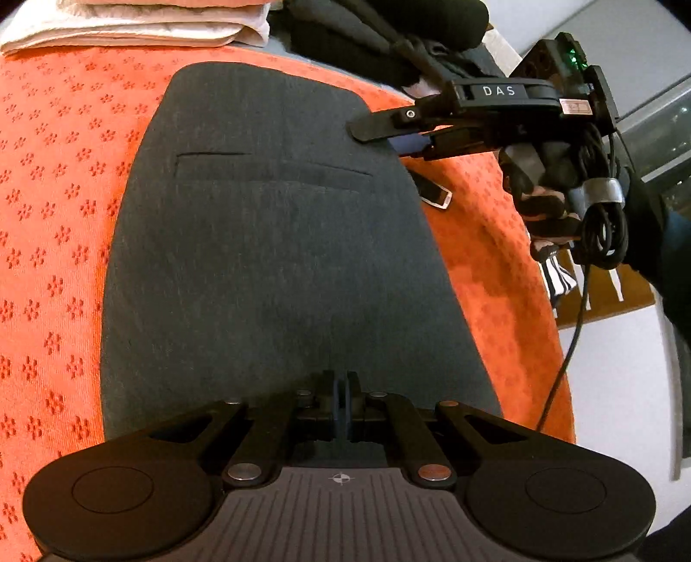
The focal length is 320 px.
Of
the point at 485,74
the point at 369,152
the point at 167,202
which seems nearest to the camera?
the point at 167,202

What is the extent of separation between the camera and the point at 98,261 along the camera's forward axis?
5.08 inches

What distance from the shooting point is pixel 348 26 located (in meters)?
0.25

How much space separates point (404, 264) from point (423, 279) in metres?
0.01

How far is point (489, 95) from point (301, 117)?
0.368 feet

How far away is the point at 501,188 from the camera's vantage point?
1.264ft

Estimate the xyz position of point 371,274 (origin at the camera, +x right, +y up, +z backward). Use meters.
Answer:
(0.015, 0.013, -0.168)

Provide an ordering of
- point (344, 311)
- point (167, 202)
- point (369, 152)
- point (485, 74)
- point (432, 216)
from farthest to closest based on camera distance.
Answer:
point (485, 74)
point (432, 216)
point (369, 152)
point (344, 311)
point (167, 202)

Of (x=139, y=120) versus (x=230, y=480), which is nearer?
(x=230, y=480)

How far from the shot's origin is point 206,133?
13.4cm

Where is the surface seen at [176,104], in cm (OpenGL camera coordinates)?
(-8.7, 10.2, -12.9)

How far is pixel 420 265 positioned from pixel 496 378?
0.14m

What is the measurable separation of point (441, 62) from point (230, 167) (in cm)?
32.1

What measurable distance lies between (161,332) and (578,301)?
1015 mm

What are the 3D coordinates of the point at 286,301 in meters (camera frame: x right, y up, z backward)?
(-0.026, -0.001, -0.145)

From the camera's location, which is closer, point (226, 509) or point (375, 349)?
point (226, 509)

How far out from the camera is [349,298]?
6.32 inches

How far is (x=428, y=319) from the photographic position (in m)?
0.18

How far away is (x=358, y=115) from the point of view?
19.2 centimetres

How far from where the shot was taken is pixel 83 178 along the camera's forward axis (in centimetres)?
13.2

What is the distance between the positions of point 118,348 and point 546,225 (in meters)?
0.26

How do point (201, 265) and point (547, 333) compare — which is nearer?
point (201, 265)

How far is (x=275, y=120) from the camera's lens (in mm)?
156
